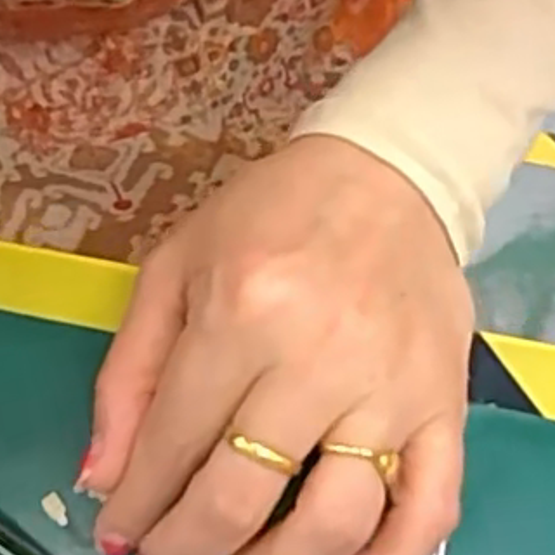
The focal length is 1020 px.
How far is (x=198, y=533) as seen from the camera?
0.22m

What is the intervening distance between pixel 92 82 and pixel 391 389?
200mm

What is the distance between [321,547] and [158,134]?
0.21 meters

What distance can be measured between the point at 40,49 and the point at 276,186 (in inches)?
6.19

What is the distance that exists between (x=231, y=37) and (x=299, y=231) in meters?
0.17

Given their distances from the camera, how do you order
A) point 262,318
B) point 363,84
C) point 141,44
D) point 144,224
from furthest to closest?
point 144,224 → point 141,44 → point 363,84 → point 262,318

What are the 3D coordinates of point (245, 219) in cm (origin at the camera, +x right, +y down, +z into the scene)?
(-0.8, -1.3, 23.7)

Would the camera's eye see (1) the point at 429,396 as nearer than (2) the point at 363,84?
Yes

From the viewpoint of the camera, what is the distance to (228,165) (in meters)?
0.41

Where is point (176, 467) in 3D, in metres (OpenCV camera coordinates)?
(-0.023, 0.043, 0.231)

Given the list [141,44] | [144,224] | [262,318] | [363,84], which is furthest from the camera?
[144,224]

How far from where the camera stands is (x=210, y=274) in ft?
0.74

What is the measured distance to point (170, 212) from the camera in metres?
0.43

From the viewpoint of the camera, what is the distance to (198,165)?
40.6cm

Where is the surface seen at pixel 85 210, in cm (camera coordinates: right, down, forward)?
(-7.8, -2.7, 41.3)

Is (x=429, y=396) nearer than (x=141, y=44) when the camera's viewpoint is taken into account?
Yes

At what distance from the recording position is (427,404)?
9.06 inches

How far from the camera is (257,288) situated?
8.60 inches

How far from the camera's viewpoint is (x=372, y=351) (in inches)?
8.80

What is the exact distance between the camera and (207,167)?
0.41m

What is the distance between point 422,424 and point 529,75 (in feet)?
0.37

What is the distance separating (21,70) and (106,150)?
0.04 metres

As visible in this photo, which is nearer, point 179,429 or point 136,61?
point 179,429
